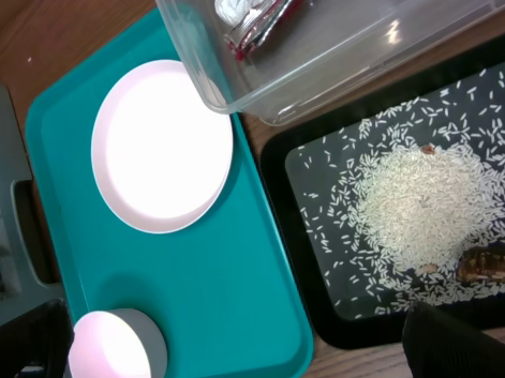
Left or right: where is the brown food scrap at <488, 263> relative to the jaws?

Right.

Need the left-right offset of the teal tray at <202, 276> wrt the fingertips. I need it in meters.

0.038 meters to the left.

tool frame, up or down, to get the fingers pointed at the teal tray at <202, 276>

Down.

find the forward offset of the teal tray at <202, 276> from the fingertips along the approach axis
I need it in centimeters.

About 23.3 centimeters.

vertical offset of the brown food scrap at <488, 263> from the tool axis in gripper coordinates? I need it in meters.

0.083 meters down.

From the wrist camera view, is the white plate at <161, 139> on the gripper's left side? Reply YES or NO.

YES.

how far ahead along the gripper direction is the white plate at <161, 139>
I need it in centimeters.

About 31.0 centimeters.

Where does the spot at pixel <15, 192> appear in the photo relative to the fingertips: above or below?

Above.

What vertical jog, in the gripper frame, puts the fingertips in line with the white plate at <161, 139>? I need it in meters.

0.039 meters down.

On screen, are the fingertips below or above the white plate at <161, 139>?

Below.

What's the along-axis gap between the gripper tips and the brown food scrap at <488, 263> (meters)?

About 0.138 meters.

